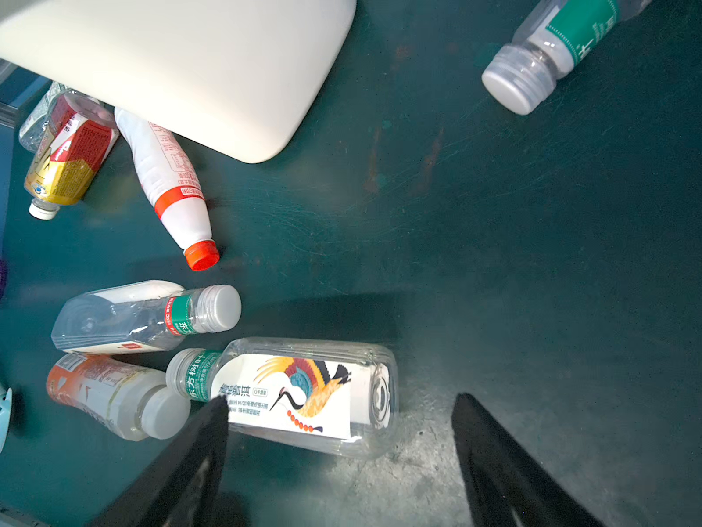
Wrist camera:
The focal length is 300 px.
what is distance between the point at [65, 444] and the green-neck bottle at [140, 314]
a) 150 centimeters
b) 68 centimeters
c) 31 centimeters
c)
How far into the scene is the point at [594, 233], counting from the camera?
a) 19 centimeters
b) 26 centimeters
a)
Need depth of the green-neck bottle at [140, 314] from the camera.
a) 27 centimeters
b) 15 centimeters
a)
Compute the depth of the point at [540, 70] in camera coordinates.
a) 17 centimeters
b) 53 centimeters
c) 30 centimeters
a)
Work out how far the point at [14, 452] is from the camera's viewpoint.
a) 27 centimeters
b) 16 centimeters
c) 46 centimeters
c)
Given the point at [540, 55] and the point at [65, 444], return the one farther from the camera.
a) the point at [540, 55]
b) the point at [65, 444]
b)
